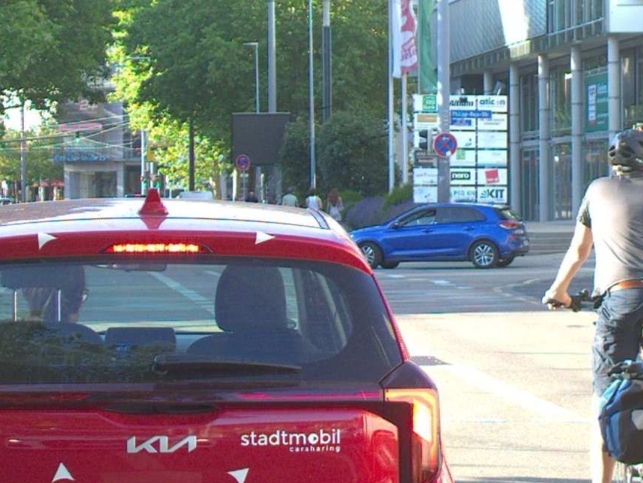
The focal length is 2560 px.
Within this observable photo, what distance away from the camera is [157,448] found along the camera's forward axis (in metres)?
6.37

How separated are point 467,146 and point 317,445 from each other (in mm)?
55336

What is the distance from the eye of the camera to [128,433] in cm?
631

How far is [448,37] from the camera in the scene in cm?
7557

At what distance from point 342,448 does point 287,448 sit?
14cm

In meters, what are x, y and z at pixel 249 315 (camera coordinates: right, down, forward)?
(-0.18, 0.19, 6.51)

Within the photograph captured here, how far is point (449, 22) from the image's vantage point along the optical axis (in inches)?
2978

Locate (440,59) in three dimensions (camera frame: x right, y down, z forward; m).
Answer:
(3.56, -5.37, 76.00)

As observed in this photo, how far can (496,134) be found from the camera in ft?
230

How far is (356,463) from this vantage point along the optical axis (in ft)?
20.8

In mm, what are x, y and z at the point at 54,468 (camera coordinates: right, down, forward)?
(-658, 556, 6313)

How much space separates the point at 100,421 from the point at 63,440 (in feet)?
0.36

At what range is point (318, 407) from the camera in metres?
6.41

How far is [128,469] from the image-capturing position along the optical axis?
6.31 metres

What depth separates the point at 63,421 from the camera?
6309 millimetres
